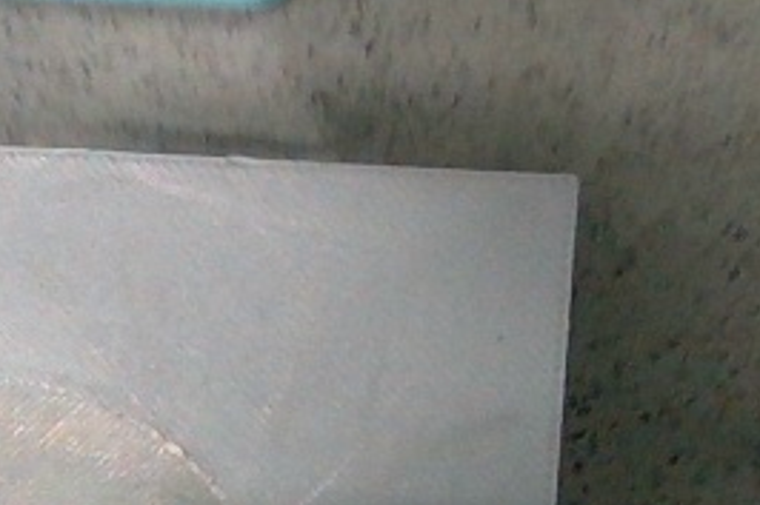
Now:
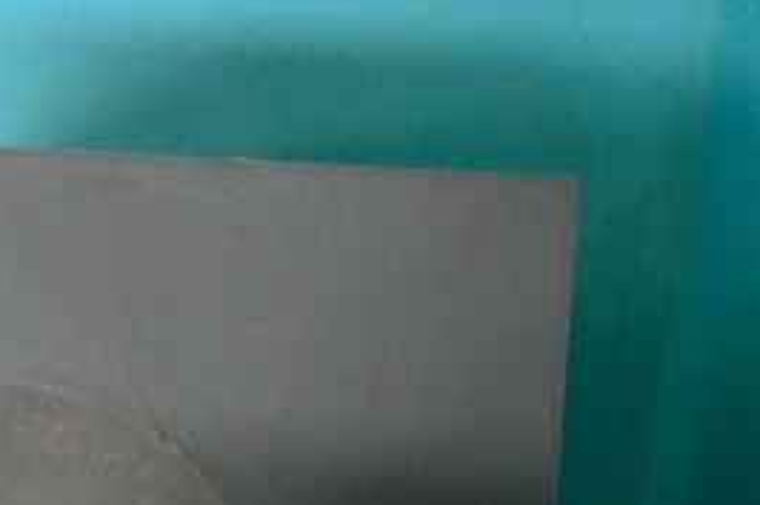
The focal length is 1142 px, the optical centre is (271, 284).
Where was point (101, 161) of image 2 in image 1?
moved
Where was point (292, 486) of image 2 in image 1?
moved
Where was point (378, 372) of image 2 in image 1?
moved
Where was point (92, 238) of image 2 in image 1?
moved
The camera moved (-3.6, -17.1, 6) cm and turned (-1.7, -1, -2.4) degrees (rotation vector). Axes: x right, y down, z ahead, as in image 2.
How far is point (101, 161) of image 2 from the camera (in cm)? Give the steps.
Match in image 1: it moved, so can't triangulate
Depth ≈ 9.1 cm
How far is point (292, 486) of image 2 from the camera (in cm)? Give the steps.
Match in image 1: it moved, so can't triangulate
Depth ≈ 8.9 cm
